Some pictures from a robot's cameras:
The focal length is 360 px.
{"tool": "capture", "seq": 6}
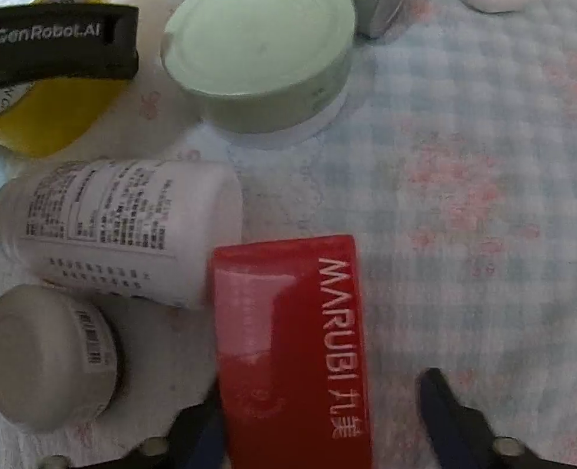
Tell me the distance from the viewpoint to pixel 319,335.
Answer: 9.0 centimetres.
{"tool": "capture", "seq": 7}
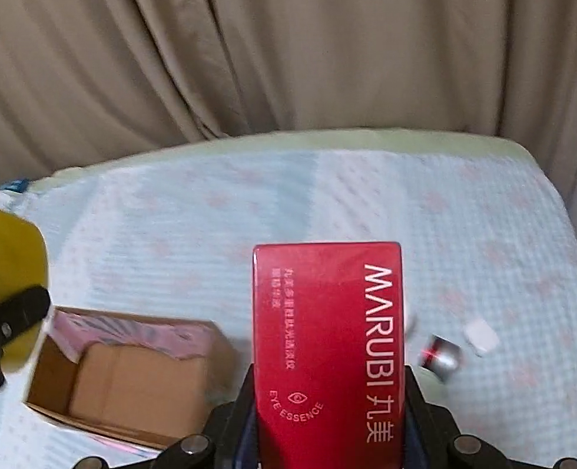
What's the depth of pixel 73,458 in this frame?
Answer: 41.8 centimetres.
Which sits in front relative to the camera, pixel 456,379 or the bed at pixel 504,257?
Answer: Pixel 456,379.
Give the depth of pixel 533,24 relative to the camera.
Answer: 54.6 centimetres.
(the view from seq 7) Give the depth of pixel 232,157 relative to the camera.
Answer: 80.9 centimetres.
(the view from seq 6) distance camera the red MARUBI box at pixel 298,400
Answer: 8.7 centimetres.
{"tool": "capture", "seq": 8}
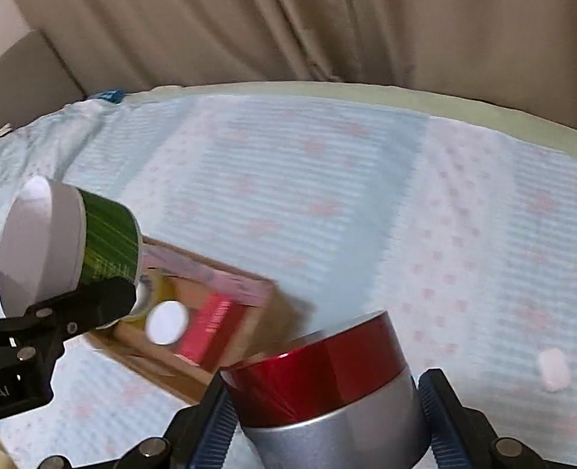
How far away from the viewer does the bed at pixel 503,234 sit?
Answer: 45.4 centimetres.
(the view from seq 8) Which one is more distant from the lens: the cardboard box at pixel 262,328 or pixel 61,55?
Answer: Pixel 61,55.
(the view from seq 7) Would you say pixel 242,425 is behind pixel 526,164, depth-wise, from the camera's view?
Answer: No.
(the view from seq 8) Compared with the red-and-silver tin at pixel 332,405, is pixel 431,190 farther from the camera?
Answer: Yes.
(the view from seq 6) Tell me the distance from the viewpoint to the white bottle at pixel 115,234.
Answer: 9.7 centimetres.
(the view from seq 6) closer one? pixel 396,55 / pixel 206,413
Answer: Pixel 206,413.
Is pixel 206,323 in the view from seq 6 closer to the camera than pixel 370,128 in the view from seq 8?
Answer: Yes.
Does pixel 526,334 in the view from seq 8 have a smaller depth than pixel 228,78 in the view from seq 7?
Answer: Yes.
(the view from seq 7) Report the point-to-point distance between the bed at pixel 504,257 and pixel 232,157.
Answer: 60.0 centimetres.
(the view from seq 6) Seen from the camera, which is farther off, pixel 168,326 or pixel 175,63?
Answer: Pixel 168,326.
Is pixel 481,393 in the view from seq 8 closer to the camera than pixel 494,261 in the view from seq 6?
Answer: No.
